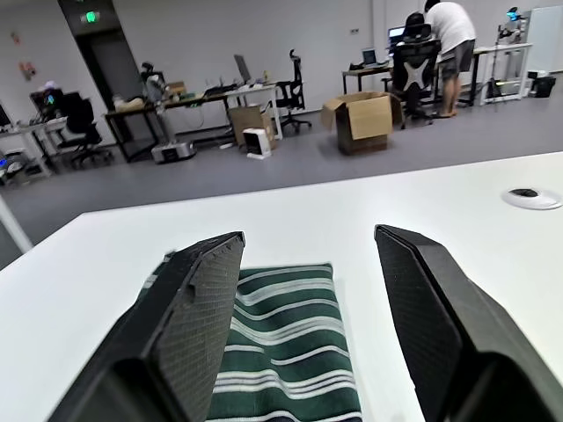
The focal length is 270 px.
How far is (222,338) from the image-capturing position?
79 mm

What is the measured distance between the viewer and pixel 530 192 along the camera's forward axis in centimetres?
36.7

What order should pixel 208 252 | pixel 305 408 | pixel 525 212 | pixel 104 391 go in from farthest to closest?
pixel 525 212
pixel 305 408
pixel 208 252
pixel 104 391

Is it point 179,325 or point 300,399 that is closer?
point 179,325

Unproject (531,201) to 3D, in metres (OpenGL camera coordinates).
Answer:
(0.314, 0.030, -0.346)

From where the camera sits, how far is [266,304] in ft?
0.821

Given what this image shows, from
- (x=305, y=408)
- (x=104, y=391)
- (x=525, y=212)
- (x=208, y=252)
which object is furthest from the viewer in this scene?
(x=525, y=212)

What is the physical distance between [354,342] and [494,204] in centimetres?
28.9

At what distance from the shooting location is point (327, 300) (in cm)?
24.6

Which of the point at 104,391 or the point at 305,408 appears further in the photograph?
the point at 305,408

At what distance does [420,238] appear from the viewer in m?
0.077

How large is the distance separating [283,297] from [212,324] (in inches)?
7.28

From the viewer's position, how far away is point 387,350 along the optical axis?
0.210m

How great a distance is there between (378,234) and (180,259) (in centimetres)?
6.7

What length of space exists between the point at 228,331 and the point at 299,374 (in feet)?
0.452

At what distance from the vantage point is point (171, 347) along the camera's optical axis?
2.17 inches

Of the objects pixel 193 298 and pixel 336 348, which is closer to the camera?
pixel 193 298

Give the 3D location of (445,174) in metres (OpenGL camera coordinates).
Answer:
(0.262, 0.086, -0.451)

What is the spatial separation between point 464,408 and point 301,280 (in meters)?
0.217

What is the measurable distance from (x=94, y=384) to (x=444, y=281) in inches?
2.83

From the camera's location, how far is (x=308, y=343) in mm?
214

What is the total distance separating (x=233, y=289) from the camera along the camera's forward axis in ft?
0.305

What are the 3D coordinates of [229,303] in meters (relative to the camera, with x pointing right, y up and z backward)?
(-0.020, -0.026, -0.088)
